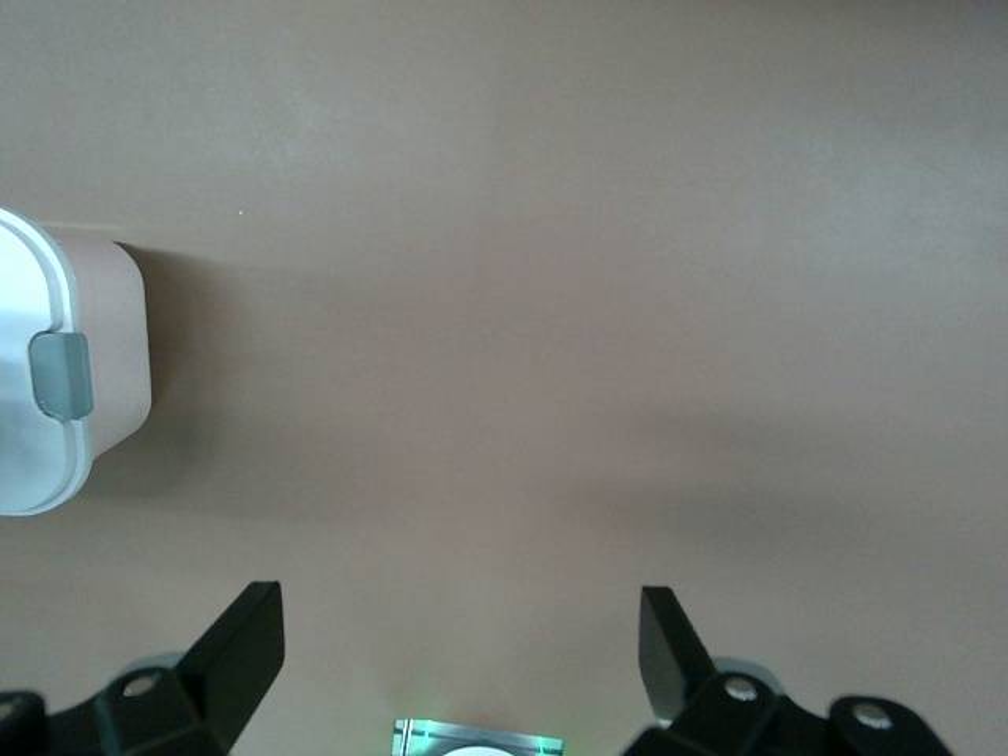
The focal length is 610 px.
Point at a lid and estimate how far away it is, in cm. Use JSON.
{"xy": [48, 402], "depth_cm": 43.7}
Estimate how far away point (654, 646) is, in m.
0.134
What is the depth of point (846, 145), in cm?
54.7
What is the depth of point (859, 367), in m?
0.592
